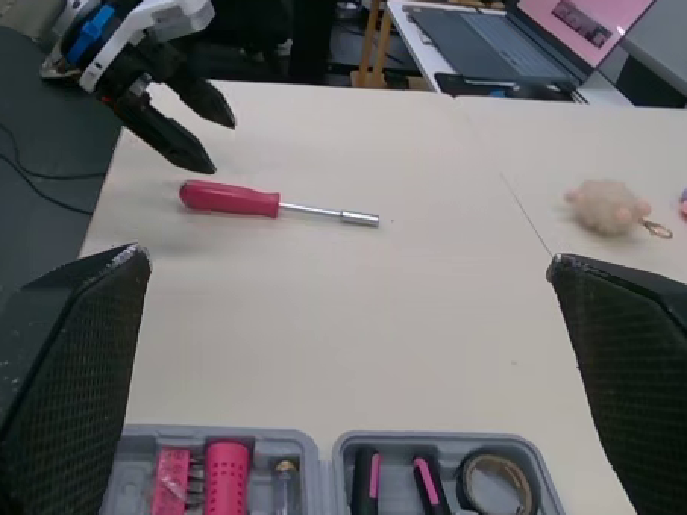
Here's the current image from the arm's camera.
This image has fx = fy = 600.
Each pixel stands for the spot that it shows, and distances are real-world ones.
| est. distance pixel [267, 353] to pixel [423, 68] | 79 cm |
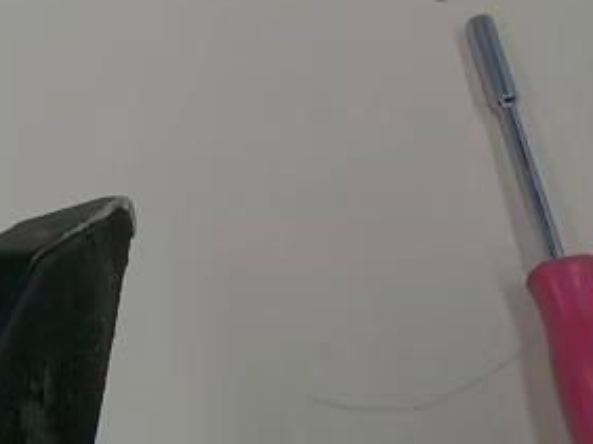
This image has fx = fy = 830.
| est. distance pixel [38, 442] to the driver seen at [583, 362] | 17 cm |
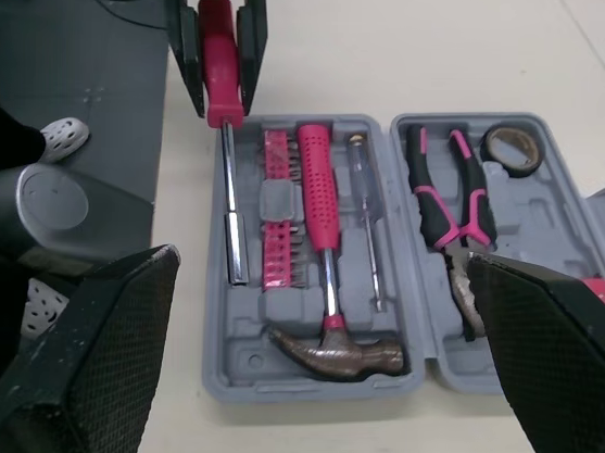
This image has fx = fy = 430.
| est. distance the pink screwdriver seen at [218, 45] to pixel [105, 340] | 19 cm |
